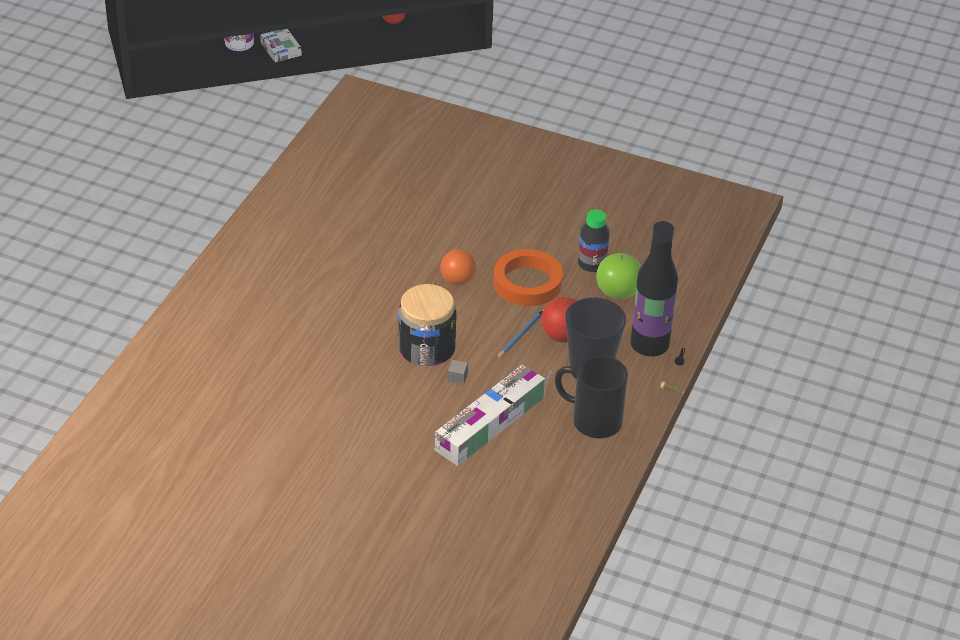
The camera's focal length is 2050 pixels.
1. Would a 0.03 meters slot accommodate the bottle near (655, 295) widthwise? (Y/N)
N.
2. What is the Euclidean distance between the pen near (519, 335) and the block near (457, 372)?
0.14 meters.
